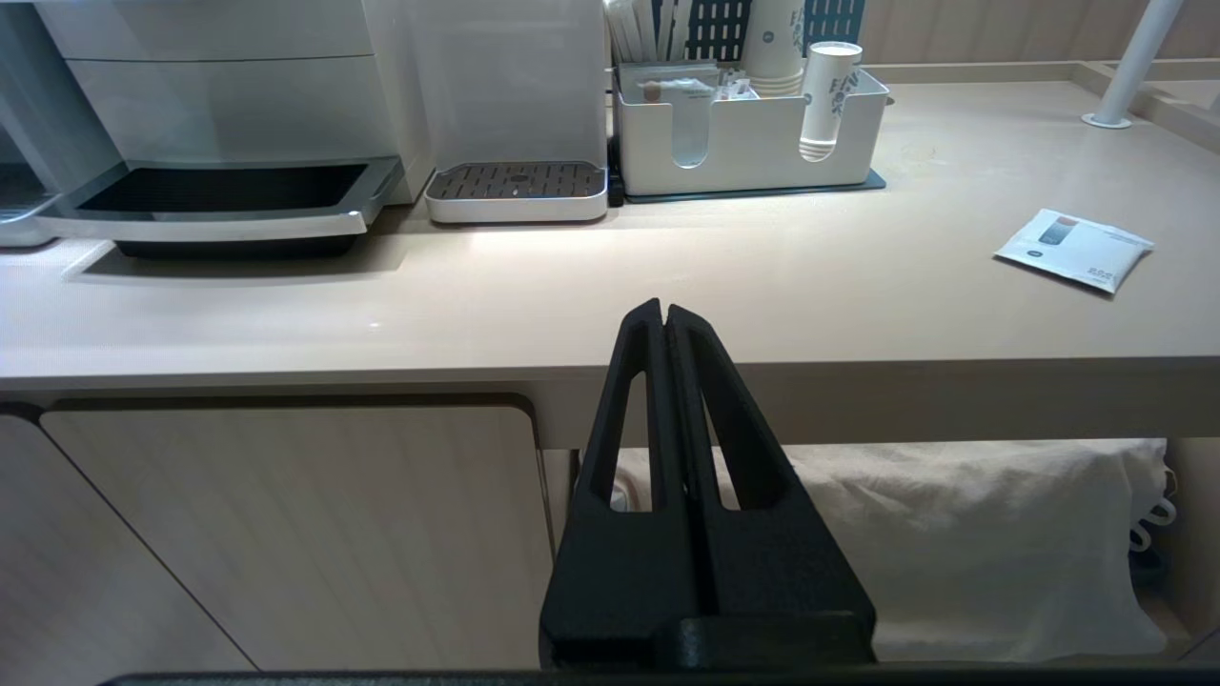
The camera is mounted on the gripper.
Q: In this frame rotated by 180 degrees, is the small white sachet located at (x=1069, y=246) to the left or right of the cup?
A: left
Q: Which way would a fan aimed from the cup at the small white sachet located at (x=1069, y=246) push the air, right or left as seen by the camera?
A: right
